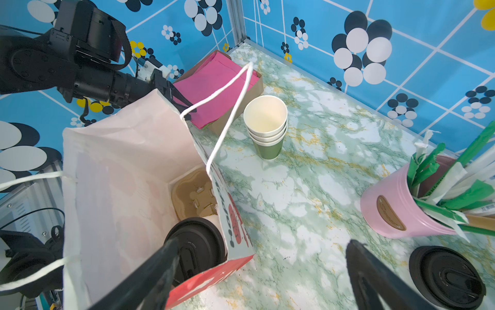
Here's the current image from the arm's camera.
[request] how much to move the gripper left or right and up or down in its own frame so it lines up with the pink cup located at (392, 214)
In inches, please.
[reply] right 8.7 in, down 5.0 in
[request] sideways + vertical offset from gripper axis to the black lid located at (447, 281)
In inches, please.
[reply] right 12.4 in, down 8.7 in
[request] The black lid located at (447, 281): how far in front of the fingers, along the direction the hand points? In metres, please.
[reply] approximately 0.106 m
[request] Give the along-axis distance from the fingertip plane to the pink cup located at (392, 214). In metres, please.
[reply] approximately 0.151 m
